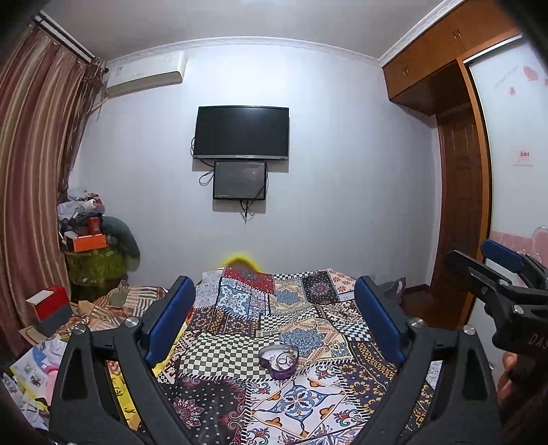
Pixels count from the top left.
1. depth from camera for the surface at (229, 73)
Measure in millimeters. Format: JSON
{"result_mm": 1493}
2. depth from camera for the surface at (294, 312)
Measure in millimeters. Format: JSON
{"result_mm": 759}
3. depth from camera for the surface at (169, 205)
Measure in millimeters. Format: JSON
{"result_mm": 1560}
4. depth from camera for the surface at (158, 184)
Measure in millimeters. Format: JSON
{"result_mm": 1530}
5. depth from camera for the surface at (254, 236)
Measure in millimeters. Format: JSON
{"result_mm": 1663}
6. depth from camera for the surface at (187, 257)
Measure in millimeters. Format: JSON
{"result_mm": 1617}
